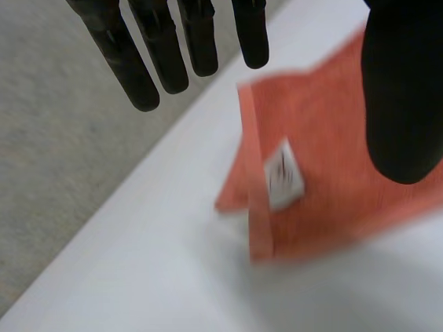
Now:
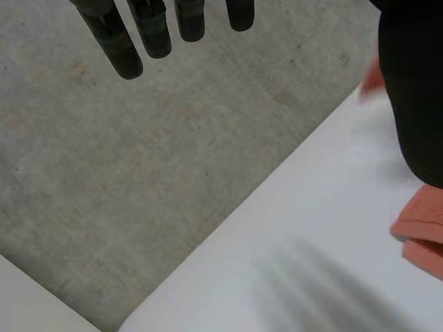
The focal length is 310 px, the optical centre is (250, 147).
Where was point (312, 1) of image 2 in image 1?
out of view
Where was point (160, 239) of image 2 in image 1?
[37, 216]
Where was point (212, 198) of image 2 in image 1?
[103, 159]
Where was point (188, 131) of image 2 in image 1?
[60, 77]
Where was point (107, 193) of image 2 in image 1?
out of view
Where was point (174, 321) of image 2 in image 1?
[58, 308]
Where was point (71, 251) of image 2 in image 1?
out of view
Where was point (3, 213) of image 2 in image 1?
out of view
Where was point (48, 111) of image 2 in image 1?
out of view
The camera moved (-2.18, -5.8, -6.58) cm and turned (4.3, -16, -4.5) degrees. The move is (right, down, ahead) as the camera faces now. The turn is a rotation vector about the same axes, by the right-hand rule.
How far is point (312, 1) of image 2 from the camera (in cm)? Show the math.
Match in image 1: out of view, so can't triangulate
Depth ≈ 69.9 cm
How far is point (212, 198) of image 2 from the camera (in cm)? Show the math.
Match in image 1: (103, 159)
Lens distortion: small
With the camera's turn undone = (103, 159) rotated by (-4.3, 16, 4.5) degrees = (197, 173)
Shift in y = 173 - 198 = -25 px
Pixels from centre = 173 - 147 = 26 px
Depth = (focal length × move down - pixels from centre × move ahead) / shift = (310 × (-5.8) - 26 × (-6.58)) / (-25) = (-1798 - (-171.08)) / (-25) = -1626.92 / (-25) = 65.1 cm
